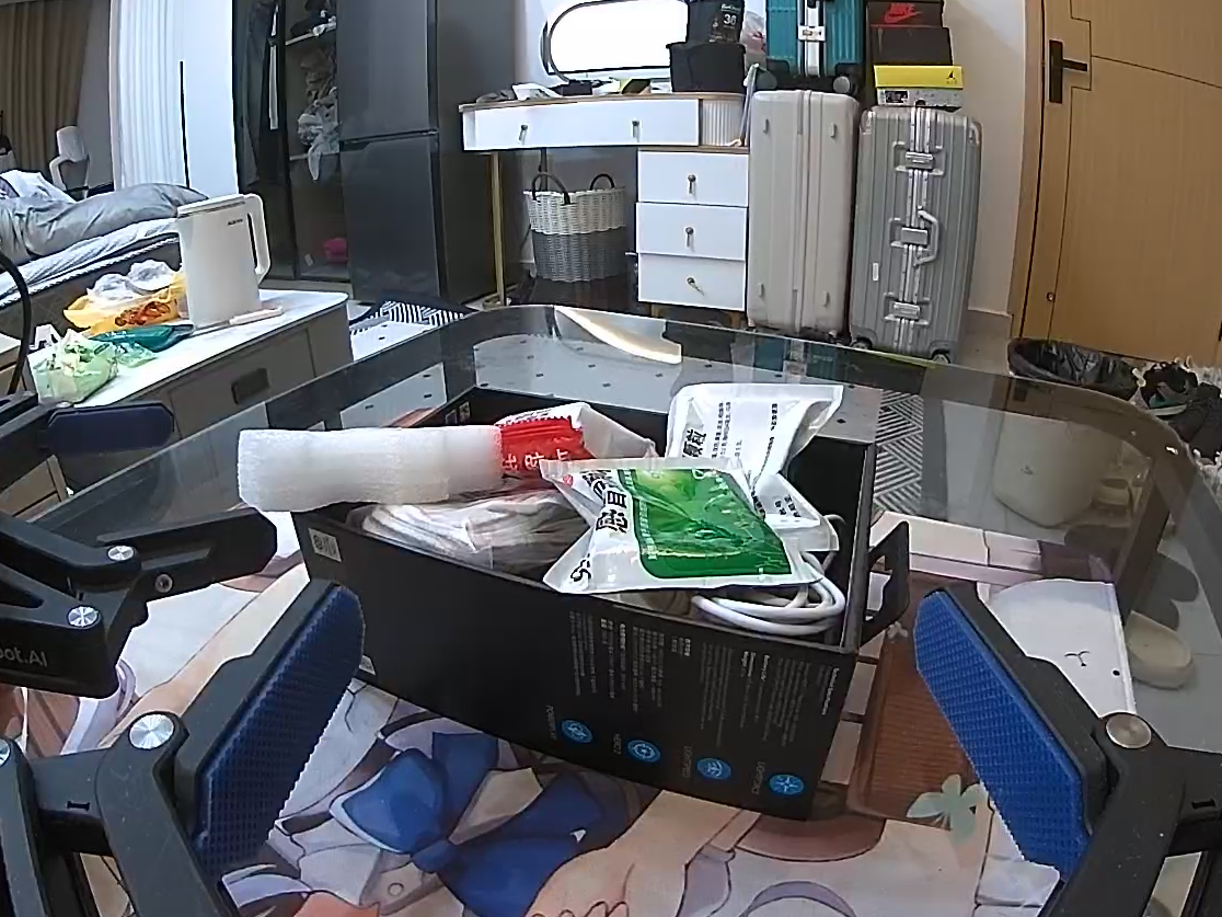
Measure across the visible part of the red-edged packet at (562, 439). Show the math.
Actual size ~ 4.5 cm
Edge pixels: (502, 454), (621, 425)
Size in the image = sqrt((621 - 502)**2 + (454 - 425)**2) = 122 px
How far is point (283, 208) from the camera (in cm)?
264.4
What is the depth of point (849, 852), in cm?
15.9
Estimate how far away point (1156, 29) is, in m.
1.495
